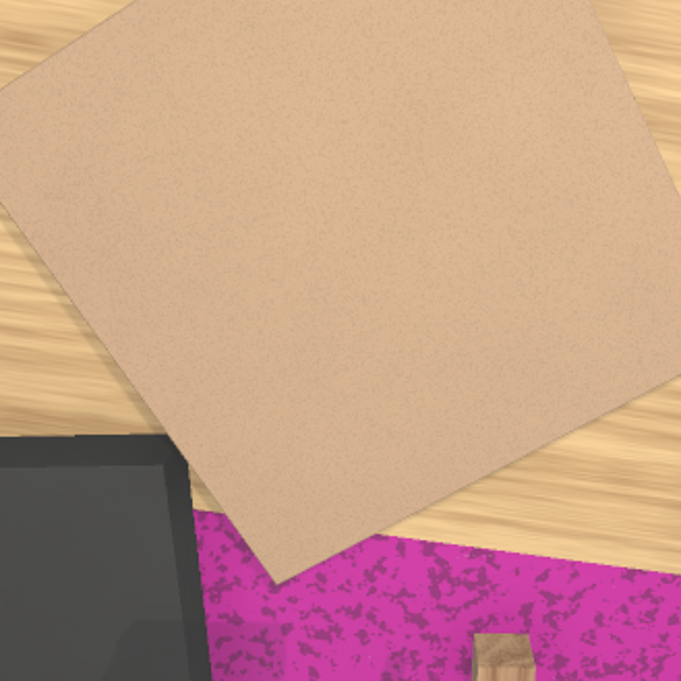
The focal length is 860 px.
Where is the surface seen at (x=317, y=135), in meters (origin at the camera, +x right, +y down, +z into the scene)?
(-0.008, -0.081, 0.348)

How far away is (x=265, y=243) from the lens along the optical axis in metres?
0.361

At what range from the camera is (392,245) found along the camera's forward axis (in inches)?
14.04

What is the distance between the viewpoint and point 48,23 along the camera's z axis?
0.403m

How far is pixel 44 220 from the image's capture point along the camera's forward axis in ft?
1.198

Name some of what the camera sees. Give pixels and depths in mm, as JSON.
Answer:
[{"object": "box", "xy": [361, 197], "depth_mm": 353}, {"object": "cube", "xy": [504, 675], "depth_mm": 443}]

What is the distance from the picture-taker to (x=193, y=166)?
1.164 feet

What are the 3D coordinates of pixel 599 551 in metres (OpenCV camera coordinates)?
(0.142, 0.116, 0.452)

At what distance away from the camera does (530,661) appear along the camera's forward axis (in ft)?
1.466

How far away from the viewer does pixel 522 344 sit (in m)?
0.363

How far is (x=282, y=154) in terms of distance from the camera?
35.1 centimetres
